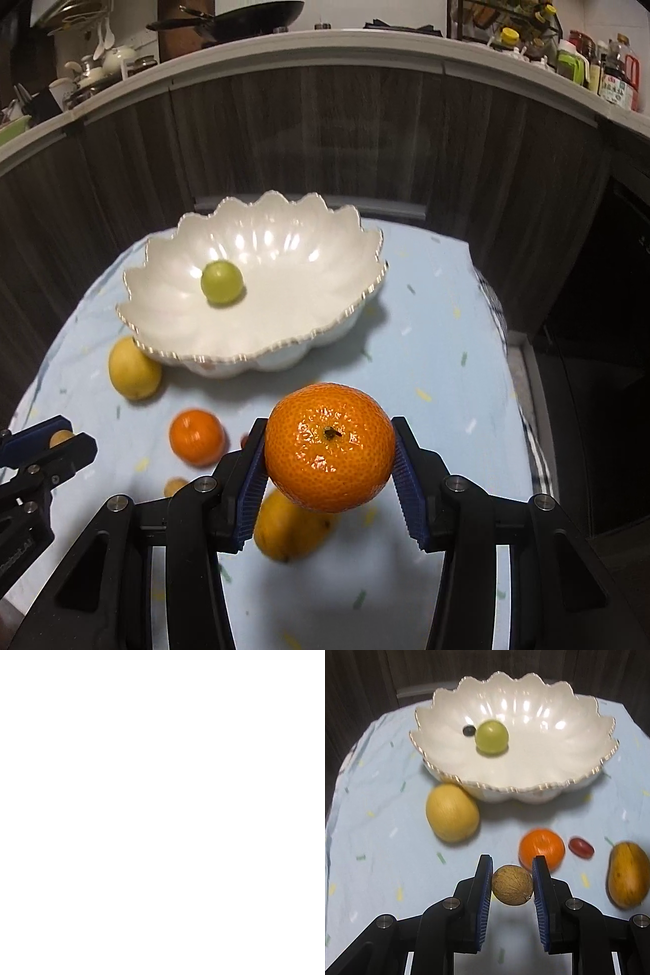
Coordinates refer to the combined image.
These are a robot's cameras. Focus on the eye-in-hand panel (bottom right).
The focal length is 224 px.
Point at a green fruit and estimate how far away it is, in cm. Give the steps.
Position in the image: (493, 737)
Opposite edges: (474, 738), (509, 738)
Size in pixels = 509 - 474 = 35 px
Real size ≈ 4.7 cm
Distance from the camera = focal length · real size / size in pixels = 224 · 4.7 / 35 = 30.1 cm
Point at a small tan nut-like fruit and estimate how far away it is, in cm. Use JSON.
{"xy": [512, 885], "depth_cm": 10.6}
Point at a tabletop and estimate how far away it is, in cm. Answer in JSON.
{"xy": [377, 812], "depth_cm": 25.1}
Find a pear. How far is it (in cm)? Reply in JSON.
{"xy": [452, 812], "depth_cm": 20.7}
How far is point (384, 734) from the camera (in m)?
0.347
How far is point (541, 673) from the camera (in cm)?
61.0
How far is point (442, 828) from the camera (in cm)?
20.8
